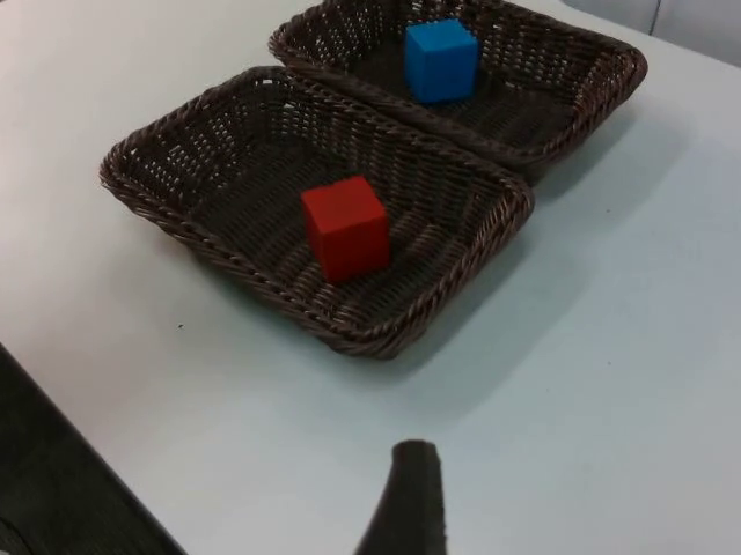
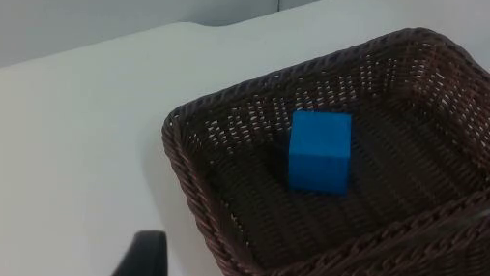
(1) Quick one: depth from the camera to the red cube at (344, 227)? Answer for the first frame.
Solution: 18.7 inches.
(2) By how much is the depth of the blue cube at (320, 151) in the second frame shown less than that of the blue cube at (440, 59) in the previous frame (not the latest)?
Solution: 4.8 inches.
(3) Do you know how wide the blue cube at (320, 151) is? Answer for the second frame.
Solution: 1.9 inches.
